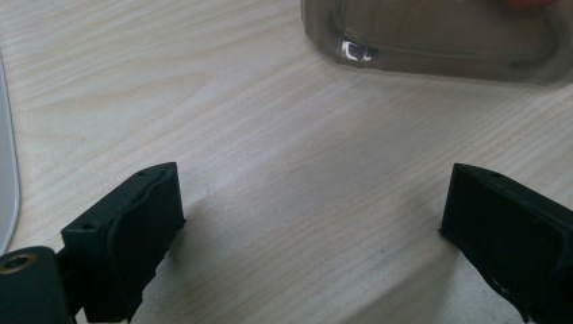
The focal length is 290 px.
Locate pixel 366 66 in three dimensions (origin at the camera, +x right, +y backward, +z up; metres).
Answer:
(0.037, -0.133, 0.044)

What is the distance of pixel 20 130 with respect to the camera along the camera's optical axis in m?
0.121

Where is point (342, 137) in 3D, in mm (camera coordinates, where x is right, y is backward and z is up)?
(22, -118, 10)

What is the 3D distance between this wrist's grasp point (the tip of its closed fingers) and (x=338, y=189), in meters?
0.011

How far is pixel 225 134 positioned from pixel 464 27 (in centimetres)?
12.6

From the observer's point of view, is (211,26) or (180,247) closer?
(180,247)

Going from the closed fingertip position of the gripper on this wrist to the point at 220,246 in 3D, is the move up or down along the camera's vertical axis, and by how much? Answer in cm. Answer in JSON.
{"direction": "down", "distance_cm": 2.1}

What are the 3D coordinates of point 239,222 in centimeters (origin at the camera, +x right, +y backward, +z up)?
(-1.7, -10.4, -2.1)

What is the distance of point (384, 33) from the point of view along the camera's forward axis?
0.460ft

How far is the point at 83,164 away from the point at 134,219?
6.5cm

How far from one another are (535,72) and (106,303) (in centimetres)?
17.9

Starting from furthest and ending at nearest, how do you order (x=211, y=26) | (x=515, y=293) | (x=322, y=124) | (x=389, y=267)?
(x=211, y=26), (x=322, y=124), (x=389, y=267), (x=515, y=293)

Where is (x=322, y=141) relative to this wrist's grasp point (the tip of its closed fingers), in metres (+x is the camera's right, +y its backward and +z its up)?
(0.005, -0.004, 0.016)

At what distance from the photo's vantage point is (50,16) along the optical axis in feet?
0.491

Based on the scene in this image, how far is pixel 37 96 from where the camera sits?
128 millimetres

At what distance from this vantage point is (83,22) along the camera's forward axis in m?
0.148

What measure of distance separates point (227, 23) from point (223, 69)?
3.0cm

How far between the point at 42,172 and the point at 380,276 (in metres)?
0.131

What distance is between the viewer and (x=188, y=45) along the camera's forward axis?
14.0 cm

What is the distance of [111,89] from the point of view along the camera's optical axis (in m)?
0.129

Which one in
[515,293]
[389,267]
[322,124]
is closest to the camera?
[515,293]

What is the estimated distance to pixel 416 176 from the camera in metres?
0.111

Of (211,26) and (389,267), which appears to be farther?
(211,26)

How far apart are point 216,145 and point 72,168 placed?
56 mm

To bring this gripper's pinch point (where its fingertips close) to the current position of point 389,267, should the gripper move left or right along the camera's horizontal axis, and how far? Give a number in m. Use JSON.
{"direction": "right", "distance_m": 0.025}

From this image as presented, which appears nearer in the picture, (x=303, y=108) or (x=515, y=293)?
(x=515, y=293)

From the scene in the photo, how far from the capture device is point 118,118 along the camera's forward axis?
0.123m
